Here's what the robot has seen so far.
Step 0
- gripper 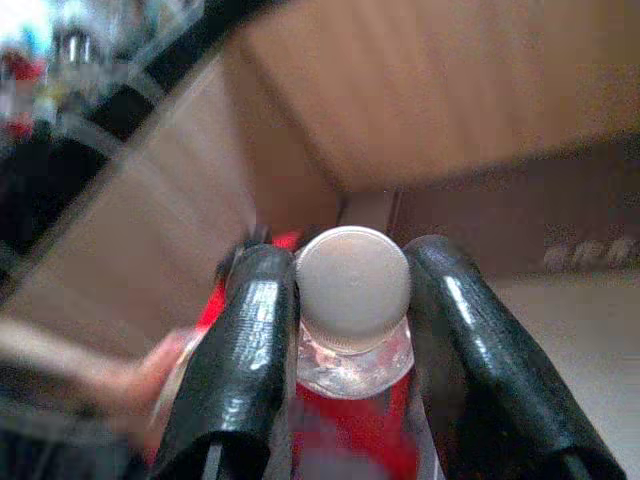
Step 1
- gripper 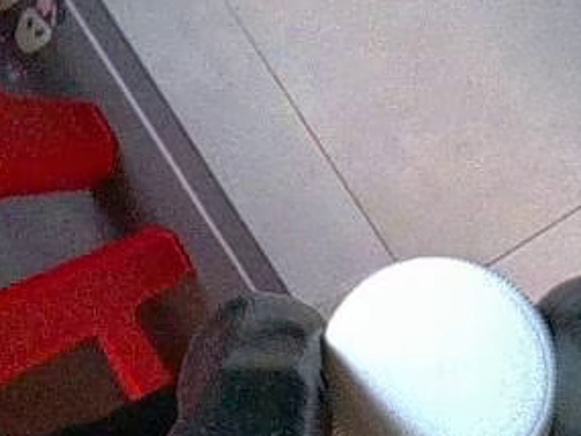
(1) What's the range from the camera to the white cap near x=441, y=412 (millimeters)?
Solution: ~85mm
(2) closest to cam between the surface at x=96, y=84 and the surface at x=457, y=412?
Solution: the surface at x=457, y=412
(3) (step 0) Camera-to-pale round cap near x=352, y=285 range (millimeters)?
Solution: ~91mm
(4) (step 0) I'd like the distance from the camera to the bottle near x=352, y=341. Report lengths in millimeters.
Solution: ~89mm
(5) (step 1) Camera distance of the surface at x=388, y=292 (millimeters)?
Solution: ~92mm
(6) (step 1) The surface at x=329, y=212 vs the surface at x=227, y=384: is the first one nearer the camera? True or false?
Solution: false
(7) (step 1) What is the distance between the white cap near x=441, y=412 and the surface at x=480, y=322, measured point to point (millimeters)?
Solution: ~11mm
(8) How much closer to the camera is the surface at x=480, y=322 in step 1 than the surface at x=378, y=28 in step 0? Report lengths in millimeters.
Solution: 940mm
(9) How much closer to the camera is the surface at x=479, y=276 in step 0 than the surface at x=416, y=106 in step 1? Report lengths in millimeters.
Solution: 612mm
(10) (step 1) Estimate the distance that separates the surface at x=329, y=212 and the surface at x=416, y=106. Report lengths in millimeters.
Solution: ~123mm
